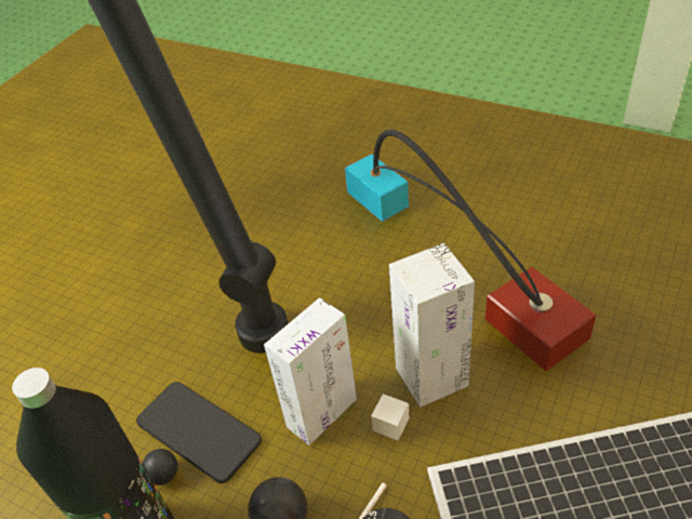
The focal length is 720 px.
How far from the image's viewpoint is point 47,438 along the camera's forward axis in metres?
0.623

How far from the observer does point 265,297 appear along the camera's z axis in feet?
3.118

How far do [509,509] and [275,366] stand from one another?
0.304 m

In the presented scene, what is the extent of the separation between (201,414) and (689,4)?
2.008 metres

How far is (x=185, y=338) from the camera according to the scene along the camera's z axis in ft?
3.382

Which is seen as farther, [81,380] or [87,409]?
[81,380]

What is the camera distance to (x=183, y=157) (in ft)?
2.581

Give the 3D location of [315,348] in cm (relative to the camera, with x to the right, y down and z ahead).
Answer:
(-3.4, 9.9, 79.8)

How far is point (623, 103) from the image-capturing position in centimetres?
264.5

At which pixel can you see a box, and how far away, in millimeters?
[313, 370], 816 millimeters

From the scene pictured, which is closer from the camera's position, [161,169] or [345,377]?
[345,377]

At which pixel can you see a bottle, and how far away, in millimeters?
(81, 453), 637 millimeters

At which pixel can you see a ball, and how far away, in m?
(161, 466), 0.849 m

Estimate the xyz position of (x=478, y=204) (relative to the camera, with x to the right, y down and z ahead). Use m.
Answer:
(0.215, -0.089, 1.173)

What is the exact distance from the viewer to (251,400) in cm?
94.8

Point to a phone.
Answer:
[199, 431]

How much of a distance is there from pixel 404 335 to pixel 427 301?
0.100 m

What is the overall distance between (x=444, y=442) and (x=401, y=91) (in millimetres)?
775

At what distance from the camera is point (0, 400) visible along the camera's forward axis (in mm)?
984

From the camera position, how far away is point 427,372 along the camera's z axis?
0.871 meters

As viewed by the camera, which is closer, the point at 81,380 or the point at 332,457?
the point at 332,457
